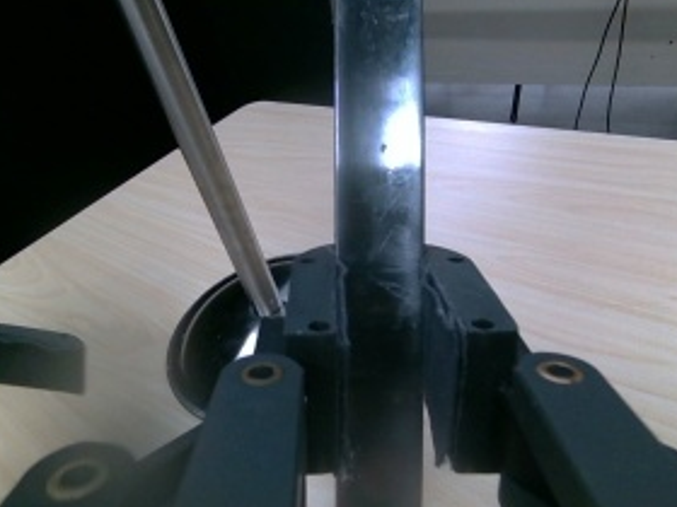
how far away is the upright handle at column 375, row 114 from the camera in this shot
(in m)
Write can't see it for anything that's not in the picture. 0.09 meters
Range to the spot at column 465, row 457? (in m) 0.08 meters
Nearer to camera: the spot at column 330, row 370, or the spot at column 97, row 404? The spot at column 330, row 370
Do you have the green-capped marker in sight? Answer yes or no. No
